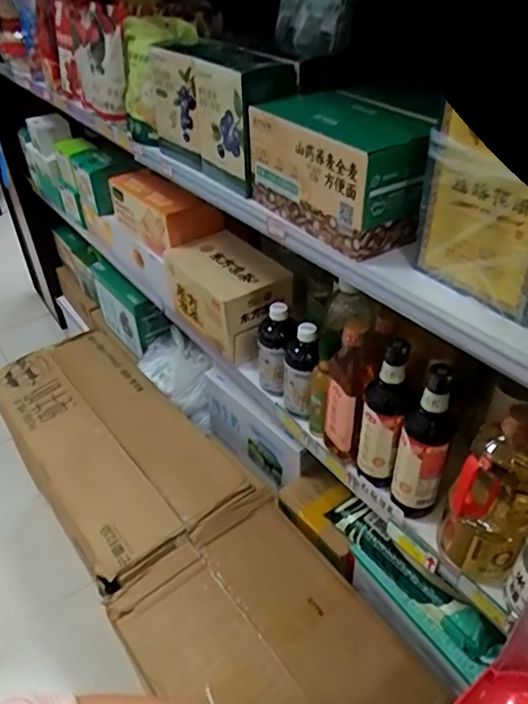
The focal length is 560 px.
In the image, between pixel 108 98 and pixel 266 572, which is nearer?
pixel 266 572

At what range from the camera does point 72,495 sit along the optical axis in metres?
1.158

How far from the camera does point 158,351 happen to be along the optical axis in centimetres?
153.9

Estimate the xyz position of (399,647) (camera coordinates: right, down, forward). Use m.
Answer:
(0.211, 0.459, 0.872)

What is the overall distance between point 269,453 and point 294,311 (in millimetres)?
299

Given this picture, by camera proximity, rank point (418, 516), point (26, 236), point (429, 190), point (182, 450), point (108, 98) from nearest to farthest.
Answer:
point (429, 190) < point (418, 516) < point (108, 98) < point (182, 450) < point (26, 236)

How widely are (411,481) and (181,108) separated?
66.2 cm

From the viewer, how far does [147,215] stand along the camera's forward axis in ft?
3.788

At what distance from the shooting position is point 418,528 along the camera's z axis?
81.3 centimetres

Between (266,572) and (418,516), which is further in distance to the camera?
(266,572)

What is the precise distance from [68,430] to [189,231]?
491 mm

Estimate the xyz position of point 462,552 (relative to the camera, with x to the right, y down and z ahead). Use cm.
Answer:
(26.1, 26.4, 73.9)

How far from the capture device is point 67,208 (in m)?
1.596

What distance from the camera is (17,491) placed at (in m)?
1.630

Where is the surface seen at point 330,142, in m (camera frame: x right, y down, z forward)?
(0.075, -0.238, 0.638)

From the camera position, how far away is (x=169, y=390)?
4.910 ft

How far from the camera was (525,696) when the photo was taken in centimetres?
52.5

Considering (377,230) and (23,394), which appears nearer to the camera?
(377,230)

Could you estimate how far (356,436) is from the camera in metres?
0.841

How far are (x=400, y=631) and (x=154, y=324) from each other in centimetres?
97.2

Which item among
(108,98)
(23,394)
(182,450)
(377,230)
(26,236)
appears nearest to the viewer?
(377,230)

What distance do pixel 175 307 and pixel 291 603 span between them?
62.9cm

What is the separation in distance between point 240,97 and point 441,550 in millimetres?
666
